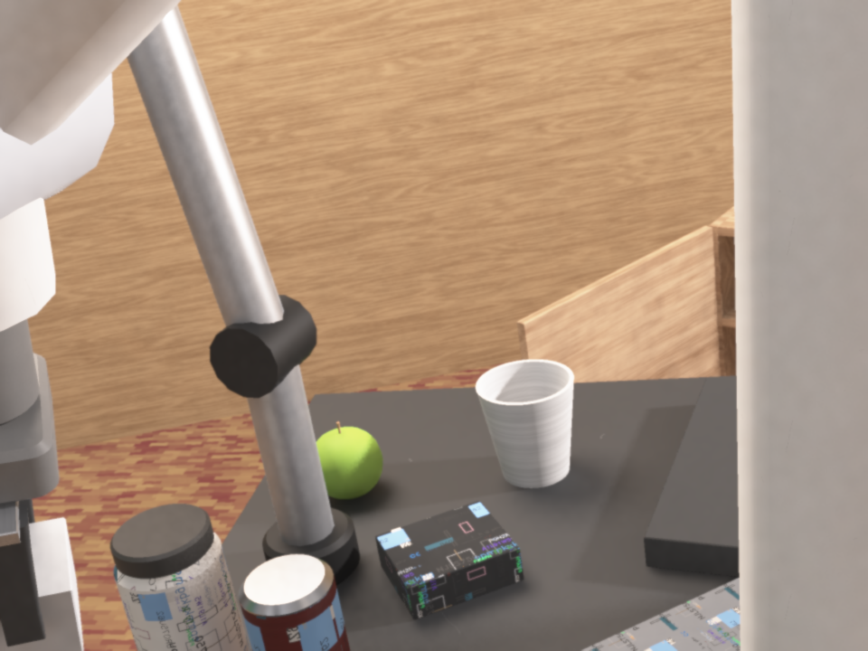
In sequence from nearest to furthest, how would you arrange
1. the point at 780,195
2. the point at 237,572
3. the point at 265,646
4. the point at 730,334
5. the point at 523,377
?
the point at 780,195
the point at 265,646
the point at 237,572
the point at 523,377
the point at 730,334

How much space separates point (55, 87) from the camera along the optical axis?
339 millimetres

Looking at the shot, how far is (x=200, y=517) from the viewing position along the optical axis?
2.153ft

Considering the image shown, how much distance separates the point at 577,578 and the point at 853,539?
1.549 feet

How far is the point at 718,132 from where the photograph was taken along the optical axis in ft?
9.668

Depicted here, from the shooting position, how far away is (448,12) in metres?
2.737

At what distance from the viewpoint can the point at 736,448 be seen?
2.846 feet

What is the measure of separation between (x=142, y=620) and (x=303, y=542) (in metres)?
0.188

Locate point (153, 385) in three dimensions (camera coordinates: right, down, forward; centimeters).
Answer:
(-76.1, 16.3, 300.1)

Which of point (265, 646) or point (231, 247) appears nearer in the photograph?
point (265, 646)

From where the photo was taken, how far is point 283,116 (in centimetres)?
277.8

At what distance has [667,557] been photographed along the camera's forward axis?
0.777 m

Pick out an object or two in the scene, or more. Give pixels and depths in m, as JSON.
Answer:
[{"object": "box", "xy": [448, 559], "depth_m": 0.784}, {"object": "jar", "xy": [176, 582], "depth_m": 0.631}]

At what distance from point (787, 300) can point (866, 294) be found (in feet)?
0.071

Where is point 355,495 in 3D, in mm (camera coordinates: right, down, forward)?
(-65, 140, 916)

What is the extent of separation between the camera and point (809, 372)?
0.316 metres

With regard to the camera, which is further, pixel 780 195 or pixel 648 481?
pixel 648 481

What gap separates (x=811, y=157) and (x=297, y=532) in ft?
1.936
